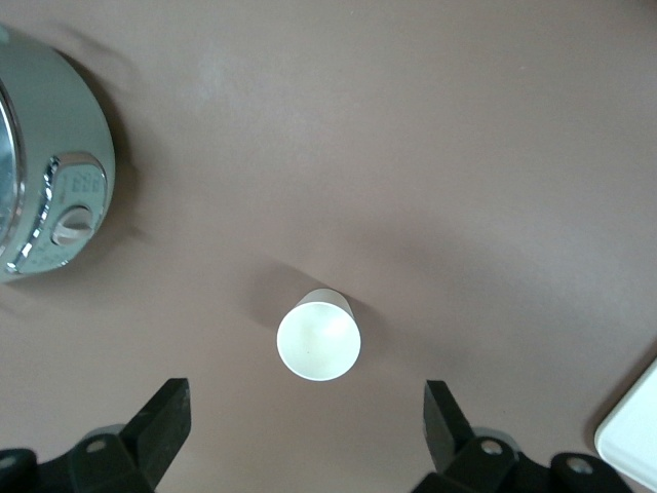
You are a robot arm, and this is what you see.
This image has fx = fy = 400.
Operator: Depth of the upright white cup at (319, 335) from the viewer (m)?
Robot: It's 0.372 meters away.
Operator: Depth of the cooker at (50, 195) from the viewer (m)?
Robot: It's 0.319 meters away.
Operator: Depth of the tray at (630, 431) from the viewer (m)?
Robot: It's 0.443 meters away.
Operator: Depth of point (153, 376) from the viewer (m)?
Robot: It's 0.468 meters away.
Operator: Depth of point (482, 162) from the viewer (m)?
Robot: It's 0.406 meters away.
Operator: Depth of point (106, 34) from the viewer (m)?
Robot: It's 0.399 meters away.
